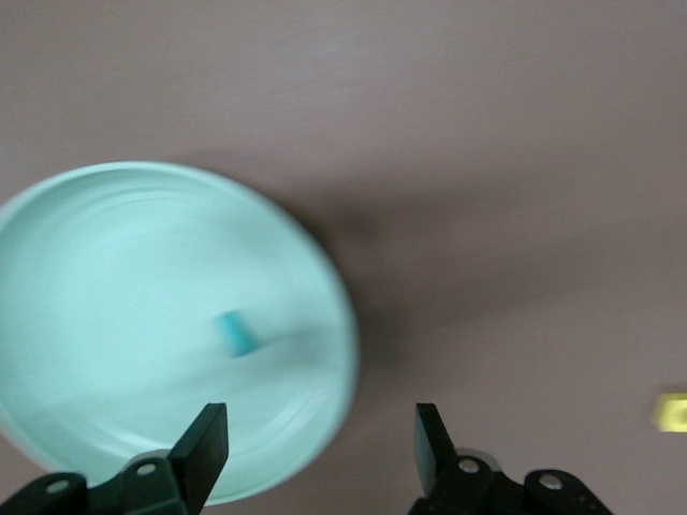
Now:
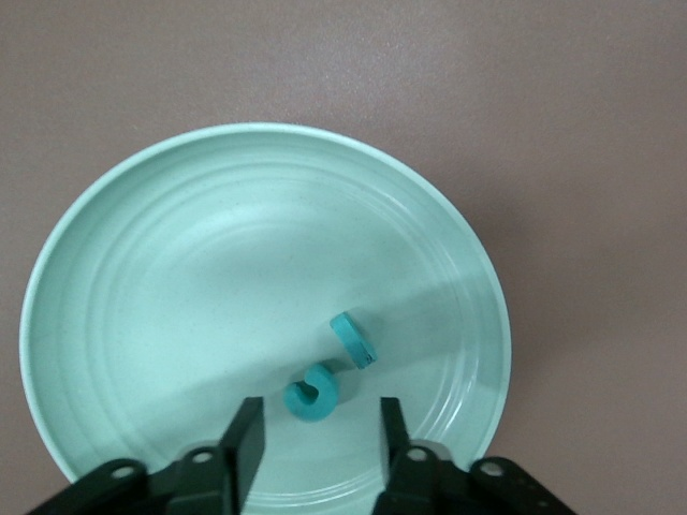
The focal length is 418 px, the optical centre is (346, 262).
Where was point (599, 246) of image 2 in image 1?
[453, 275]
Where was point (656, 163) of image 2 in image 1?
[504, 213]
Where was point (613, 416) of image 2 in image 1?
[459, 412]
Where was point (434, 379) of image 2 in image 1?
[307, 369]
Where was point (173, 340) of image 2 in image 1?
[97, 318]
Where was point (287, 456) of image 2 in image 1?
[188, 417]
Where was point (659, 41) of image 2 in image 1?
[510, 113]
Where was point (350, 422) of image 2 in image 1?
[239, 396]
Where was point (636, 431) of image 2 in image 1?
[477, 425]
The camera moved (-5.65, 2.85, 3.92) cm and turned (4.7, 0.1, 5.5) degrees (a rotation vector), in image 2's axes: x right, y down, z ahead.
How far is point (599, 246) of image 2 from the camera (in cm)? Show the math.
Match in image 1: (453, 275)
Lens distortion: small
Without the rotation = (453, 275) rotated by (-4.7, -0.1, -5.5) degrees = (455, 299)
Parallax in x = 455 - 599 = -144 px
Pixels from centre = 455 - 346 = 109 px
Depth = (focal length * move right - pixels from centre * move ahead) / parallax = (418 * (-5.65) - 109 * 3.92) / (-144) = (-2361.7 - 427.28) / (-144) = -2788.98 / (-144) = 19.4 cm
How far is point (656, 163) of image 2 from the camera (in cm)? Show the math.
Match in image 1: (504, 213)
Lens distortion: small
Without the rotation = (504, 213) rotated by (-4.7, -0.1, -5.5) degrees = (498, 233)
Parallax in x = 498 - 656 = -158 px
Pixels from centre = 498 - 346 = 152 px
Depth = (focal length * move right - pixels from centre * move ahead) / parallax = (418 * (-5.65) - 152 * 3.92) / (-158) = (-2361.7 - 595.84) / (-158) = -2957.54 / (-158) = 18.7 cm
